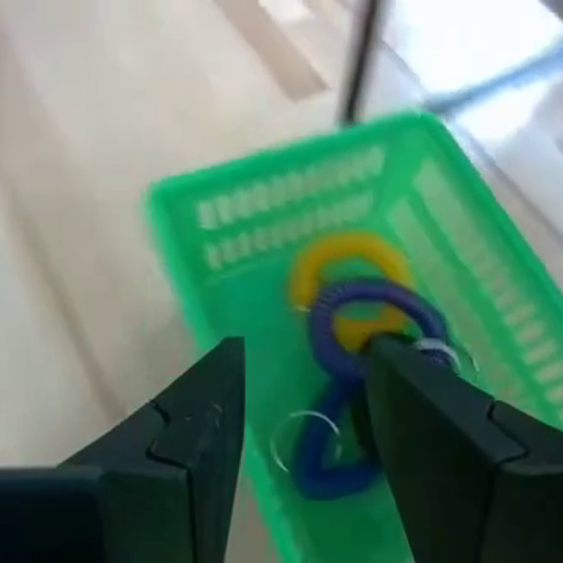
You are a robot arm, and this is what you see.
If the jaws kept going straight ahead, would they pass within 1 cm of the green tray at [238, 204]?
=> no
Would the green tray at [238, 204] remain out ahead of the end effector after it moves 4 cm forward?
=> yes
